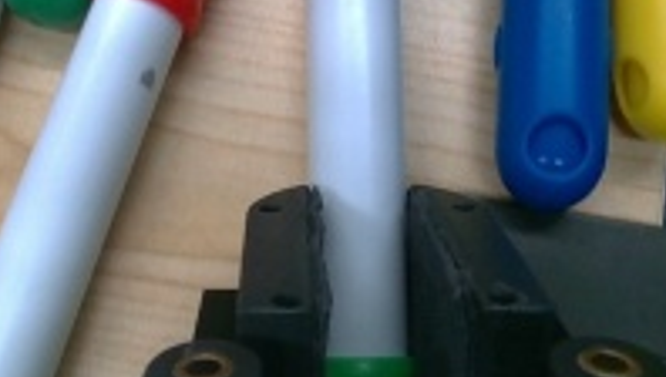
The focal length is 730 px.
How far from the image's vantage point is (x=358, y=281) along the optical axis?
0.292 ft

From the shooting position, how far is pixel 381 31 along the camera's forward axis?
9.3 cm

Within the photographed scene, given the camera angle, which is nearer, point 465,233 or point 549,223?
point 465,233

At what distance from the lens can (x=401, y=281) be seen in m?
0.091

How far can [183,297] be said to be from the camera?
0.380 ft

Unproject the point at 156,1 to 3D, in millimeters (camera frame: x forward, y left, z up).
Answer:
(107, 26, 28)

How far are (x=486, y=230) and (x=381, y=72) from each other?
0.080 feet

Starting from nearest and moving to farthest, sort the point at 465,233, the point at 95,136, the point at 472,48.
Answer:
the point at 465,233 → the point at 95,136 → the point at 472,48

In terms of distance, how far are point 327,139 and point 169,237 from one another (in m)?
0.039

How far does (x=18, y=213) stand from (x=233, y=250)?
3.3 cm

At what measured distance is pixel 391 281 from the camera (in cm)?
9.0

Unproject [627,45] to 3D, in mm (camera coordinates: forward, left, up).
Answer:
(113, -45, 22)

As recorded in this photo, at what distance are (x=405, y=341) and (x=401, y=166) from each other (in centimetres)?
2.2

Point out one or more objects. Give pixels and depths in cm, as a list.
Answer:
- green marker (354, 45): 9.2 cm

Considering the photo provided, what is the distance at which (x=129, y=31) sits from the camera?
4.17 inches

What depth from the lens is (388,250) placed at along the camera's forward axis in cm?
9.0

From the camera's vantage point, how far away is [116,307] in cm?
11.5

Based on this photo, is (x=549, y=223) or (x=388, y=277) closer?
(x=388, y=277)
